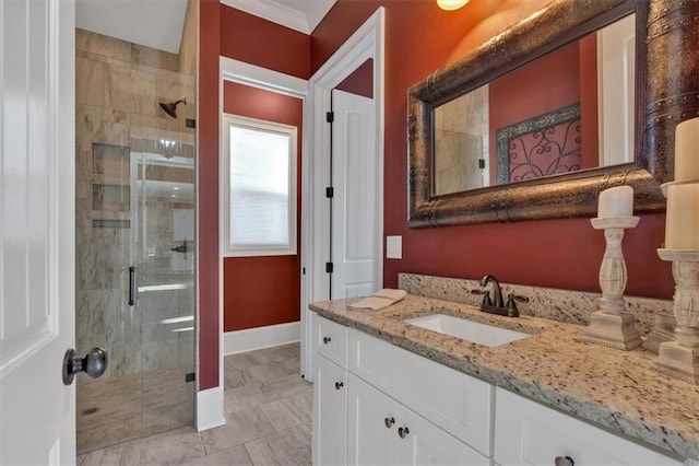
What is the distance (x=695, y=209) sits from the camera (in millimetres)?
627

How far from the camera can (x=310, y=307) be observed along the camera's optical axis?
1.46 metres

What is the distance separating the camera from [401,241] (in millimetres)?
1773

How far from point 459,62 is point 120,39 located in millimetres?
2807

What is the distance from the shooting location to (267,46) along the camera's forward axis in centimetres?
259

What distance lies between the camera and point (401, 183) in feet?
5.83

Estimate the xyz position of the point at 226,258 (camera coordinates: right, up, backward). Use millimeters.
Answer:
(-1257, -263, -3291)

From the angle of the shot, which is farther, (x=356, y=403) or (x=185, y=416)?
(x=185, y=416)

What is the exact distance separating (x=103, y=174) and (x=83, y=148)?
0.67 feet

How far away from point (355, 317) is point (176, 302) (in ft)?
5.60

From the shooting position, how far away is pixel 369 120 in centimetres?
283

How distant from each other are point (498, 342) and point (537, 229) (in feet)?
1.40

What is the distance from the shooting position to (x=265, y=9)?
256 centimetres

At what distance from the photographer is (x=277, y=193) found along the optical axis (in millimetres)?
3562

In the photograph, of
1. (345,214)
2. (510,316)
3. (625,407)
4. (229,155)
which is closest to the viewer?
(625,407)

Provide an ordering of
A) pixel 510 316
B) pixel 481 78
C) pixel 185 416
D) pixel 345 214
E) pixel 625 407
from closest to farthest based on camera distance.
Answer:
pixel 625 407, pixel 510 316, pixel 481 78, pixel 185 416, pixel 345 214

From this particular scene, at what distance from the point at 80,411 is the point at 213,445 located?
2.92 ft

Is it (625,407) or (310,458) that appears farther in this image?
(310,458)

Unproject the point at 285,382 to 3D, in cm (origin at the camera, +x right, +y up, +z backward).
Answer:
(-53, -123, -265)

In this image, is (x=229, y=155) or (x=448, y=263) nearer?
(x=448, y=263)

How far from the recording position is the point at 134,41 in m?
2.67

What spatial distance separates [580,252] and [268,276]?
299 cm

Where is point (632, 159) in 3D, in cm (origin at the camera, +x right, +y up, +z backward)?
(81, 21, -92)
